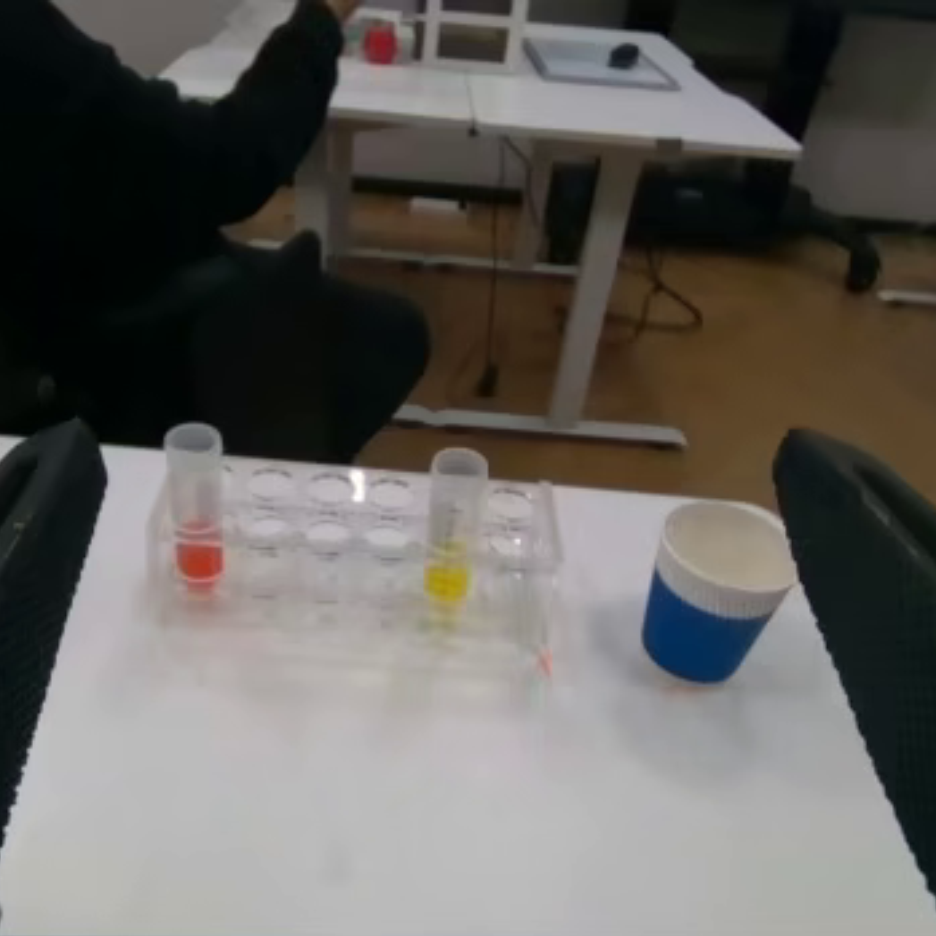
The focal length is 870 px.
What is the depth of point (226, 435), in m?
1.133
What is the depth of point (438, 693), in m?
0.497
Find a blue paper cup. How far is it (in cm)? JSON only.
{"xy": [722, 580], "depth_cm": 48.7}
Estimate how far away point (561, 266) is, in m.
2.811
